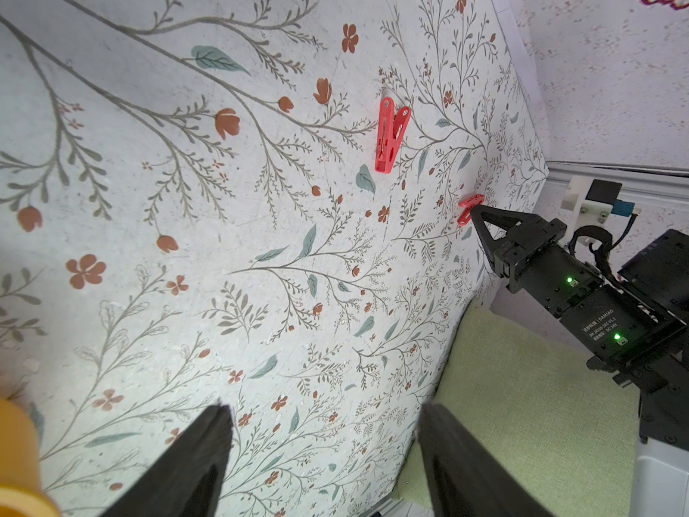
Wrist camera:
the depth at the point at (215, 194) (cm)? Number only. 17.8
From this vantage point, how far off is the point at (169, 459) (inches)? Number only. 2.6
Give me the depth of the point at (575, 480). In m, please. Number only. 0.465
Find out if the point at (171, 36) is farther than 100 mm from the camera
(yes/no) yes
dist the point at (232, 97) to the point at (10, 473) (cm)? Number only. 18.5
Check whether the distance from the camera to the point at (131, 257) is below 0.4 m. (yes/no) yes
